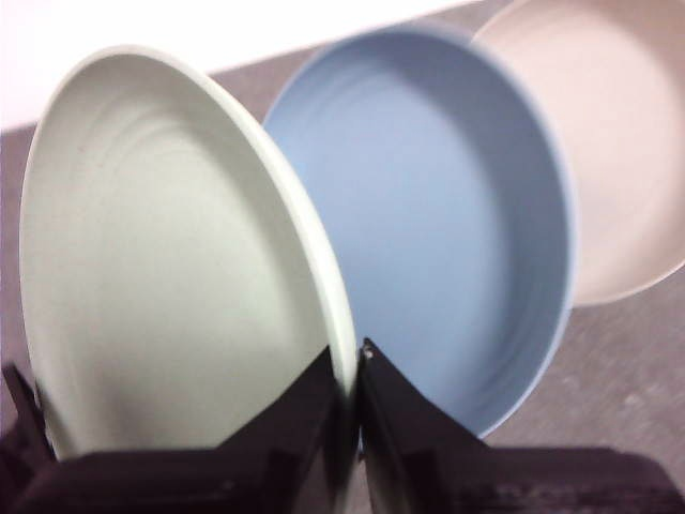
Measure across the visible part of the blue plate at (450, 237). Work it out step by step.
Physical span ≈ 18.6 cm
Edge pixels: (363, 34), (525, 398)
Span in pixels = √((525 - 363)² + (398 - 34)²) = 398 px
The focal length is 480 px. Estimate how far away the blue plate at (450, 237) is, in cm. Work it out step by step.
Depth = focal length · physical span / span in pixels = 480 · 18.6 / 398 = 22.4 cm
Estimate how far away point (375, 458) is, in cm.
9.6
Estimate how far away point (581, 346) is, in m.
0.342
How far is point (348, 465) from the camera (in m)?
0.111
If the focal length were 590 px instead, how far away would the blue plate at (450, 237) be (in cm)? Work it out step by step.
Depth = focal length · physical span / span in pixels = 590 · 18.6 / 398 = 27.6 cm
